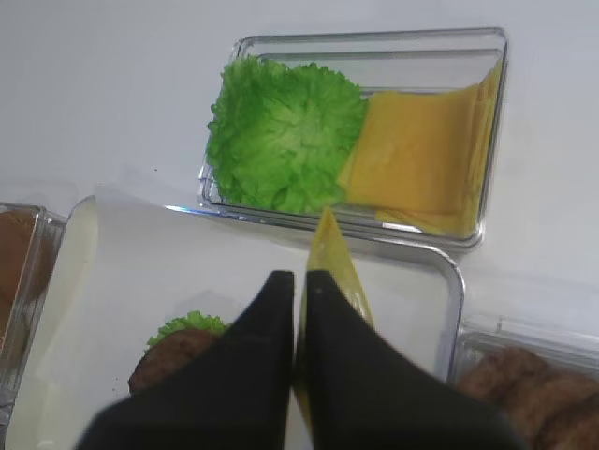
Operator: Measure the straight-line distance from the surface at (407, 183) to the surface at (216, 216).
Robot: Approx. 16.1 cm.
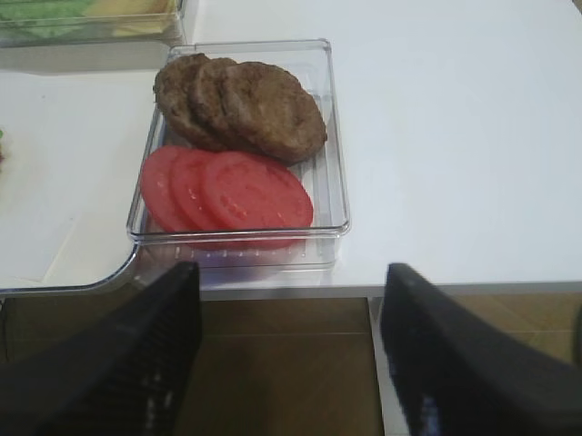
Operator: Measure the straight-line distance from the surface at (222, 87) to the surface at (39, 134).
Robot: Approx. 17.3 cm.
